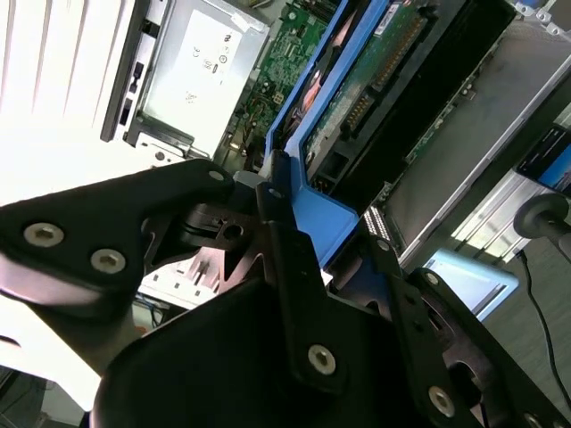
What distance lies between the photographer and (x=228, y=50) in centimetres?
29.7

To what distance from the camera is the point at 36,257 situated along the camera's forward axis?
2.42 inches

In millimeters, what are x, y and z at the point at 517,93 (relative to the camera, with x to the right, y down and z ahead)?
(231, -118, 347)

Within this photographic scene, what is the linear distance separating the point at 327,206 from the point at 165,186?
60mm

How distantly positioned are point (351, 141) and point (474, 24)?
0.172ft

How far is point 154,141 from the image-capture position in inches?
12.80

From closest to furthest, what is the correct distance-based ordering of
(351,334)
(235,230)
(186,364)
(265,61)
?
(186,364)
(351,334)
(235,230)
(265,61)

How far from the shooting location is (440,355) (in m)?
0.082

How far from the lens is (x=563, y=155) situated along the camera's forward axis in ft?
1.617

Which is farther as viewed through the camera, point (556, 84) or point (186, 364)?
point (556, 84)

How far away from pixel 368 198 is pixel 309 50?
1.121 feet

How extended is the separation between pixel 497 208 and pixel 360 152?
0.522 m

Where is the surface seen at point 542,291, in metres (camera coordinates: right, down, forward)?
(1.288, 0.397, 1.750)

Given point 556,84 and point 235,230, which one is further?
point 556,84

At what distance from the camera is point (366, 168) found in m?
0.134

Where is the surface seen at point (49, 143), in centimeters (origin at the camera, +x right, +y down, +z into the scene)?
(-34.3, -10.0, 50.9)

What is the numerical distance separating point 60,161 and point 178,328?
1.857ft

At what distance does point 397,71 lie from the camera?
0.391ft

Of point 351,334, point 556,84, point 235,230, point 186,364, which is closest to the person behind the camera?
point 186,364

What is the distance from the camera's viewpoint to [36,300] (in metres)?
0.064

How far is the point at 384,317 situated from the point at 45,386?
2.548 metres

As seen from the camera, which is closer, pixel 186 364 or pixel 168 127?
pixel 186 364

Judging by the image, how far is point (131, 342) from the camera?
6.8 centimetres
